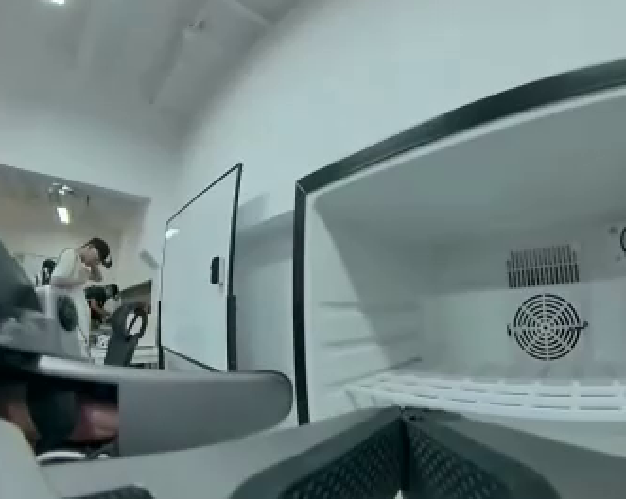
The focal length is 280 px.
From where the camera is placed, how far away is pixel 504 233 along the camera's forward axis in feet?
0.984

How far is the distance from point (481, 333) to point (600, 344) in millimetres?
145

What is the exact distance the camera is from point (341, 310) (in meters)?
0.284

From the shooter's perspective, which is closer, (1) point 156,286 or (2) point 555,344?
(2) point 555,344

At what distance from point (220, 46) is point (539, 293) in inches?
108.41

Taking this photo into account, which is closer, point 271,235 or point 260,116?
point 271,235

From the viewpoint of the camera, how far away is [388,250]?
0.341 meters

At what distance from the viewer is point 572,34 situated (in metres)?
0.424

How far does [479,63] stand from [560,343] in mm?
772

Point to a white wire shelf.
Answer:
(558,395)

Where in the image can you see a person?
[89, 271]

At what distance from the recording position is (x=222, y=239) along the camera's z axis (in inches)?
48.43

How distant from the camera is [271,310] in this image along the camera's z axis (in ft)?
4.487

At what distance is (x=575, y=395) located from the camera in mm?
127

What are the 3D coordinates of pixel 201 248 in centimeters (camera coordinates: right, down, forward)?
(-54.5, -0.8, 142.5)

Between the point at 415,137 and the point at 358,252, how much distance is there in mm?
146

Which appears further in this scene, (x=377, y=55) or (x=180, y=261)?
(x=180, y=261)

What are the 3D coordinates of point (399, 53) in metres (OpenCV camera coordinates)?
(0.263, -0.695, 0.868)

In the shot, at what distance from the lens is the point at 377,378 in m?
0.277
